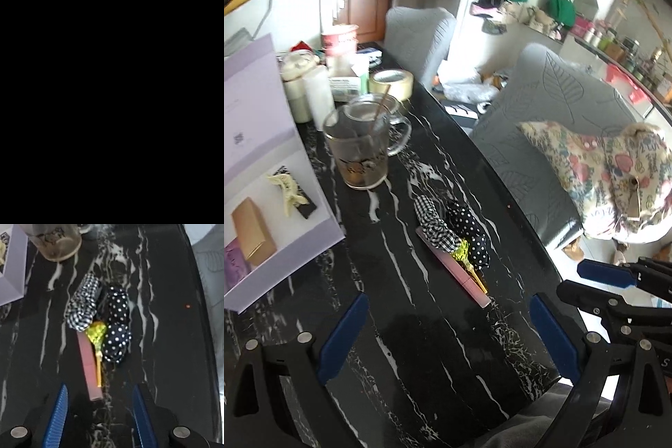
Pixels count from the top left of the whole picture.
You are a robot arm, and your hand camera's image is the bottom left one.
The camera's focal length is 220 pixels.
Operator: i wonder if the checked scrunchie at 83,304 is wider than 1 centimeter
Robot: yep
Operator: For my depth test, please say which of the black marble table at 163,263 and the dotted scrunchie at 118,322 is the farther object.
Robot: the black marble table
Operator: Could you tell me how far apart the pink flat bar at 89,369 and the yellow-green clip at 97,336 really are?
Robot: around 3.9 centimeters
